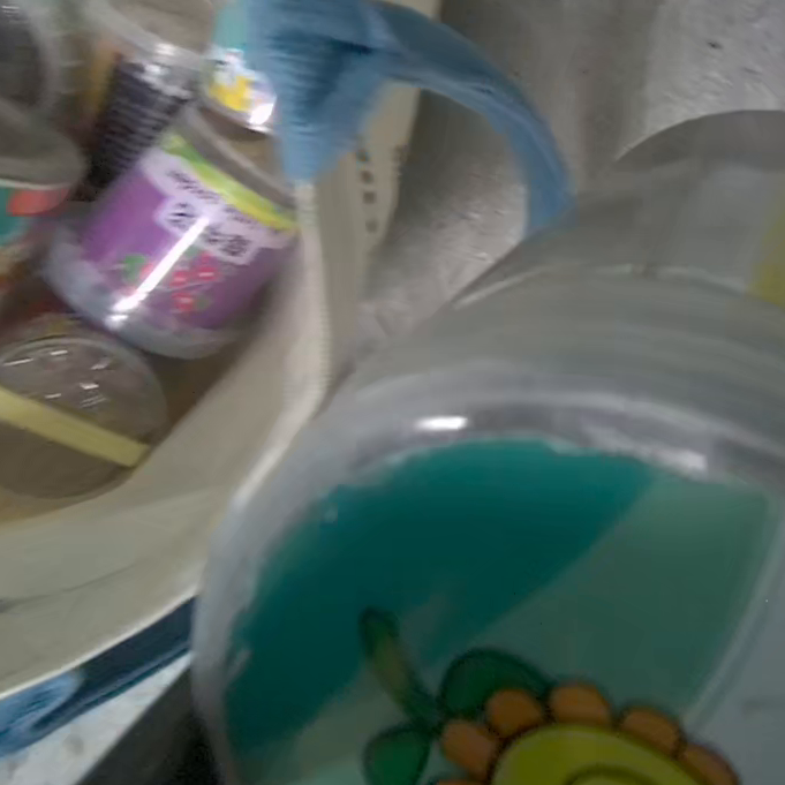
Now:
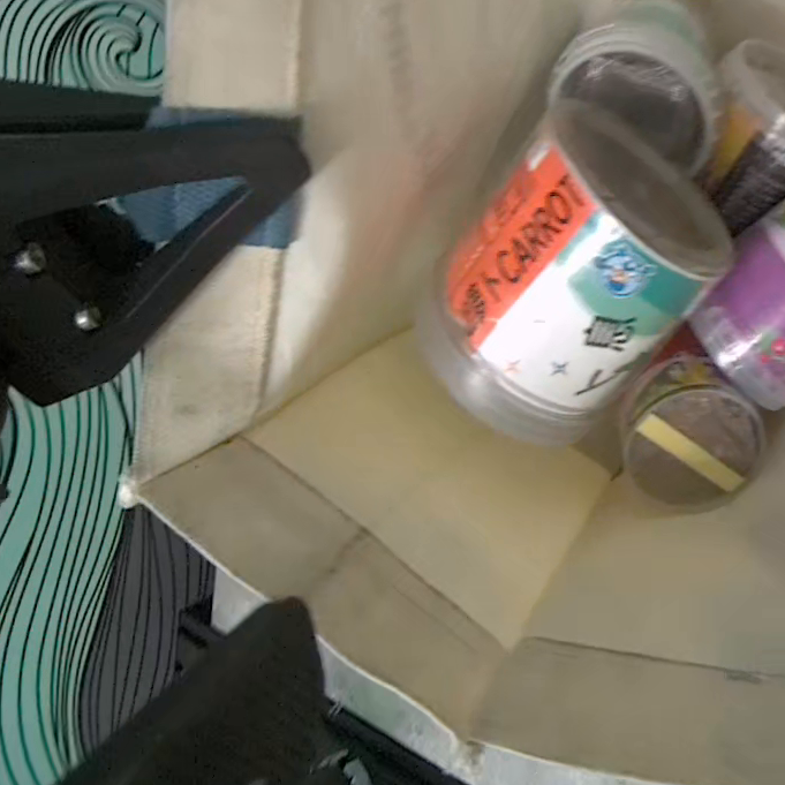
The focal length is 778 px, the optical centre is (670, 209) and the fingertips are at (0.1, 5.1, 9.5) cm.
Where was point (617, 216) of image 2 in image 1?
out of view
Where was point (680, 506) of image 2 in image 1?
[62, 497]
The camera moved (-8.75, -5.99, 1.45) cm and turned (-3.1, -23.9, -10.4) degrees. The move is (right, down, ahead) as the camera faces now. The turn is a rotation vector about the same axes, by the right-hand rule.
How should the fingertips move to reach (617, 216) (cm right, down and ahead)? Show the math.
Match in image 1: out of view, so can't triangulate
Depth by eye ~ 25.7 cm
Right of the camera = (x - centre x) * depth / focal length = (617 - 670) * 25.7 / 778 = -1.8 cm
Down from the camera = (y - centre y) * depth / focal length = (216 - 209) * 25.7 / 778 = 0.2 cm
From the fingertips = (right, down, depth) - fingertips = (-1.8, 0.2, 25.7) - (0.1, 5.1, 9.5) = (-1.9, -4.9, 16.2) cm
Would the fingertips close on that exact spot? no
